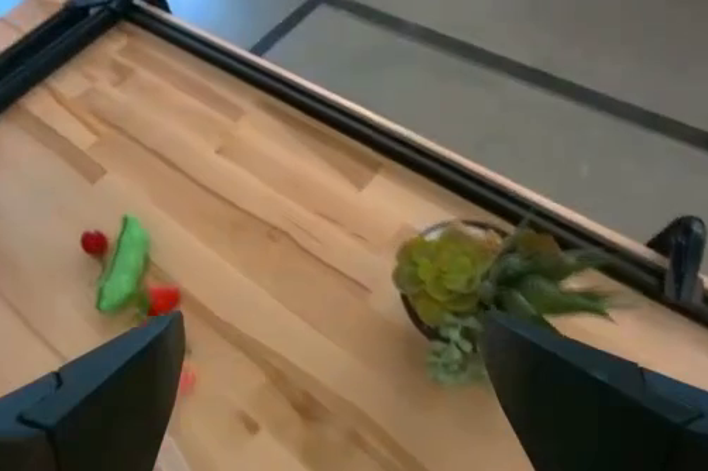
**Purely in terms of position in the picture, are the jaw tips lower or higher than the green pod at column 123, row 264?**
lower

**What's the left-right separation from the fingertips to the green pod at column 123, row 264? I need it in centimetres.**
left: 17.6 cm

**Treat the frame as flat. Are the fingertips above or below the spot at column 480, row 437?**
above

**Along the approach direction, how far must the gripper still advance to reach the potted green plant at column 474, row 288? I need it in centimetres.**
approximately 18.7 cm

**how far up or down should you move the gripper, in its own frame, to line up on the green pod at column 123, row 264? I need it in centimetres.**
down: 10.5 cm

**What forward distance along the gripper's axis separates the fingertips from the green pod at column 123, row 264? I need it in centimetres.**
approximately 29.5 cm

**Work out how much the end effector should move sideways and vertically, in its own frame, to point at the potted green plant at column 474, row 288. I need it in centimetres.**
right: 10.5 cm, then down: 7.8 cm

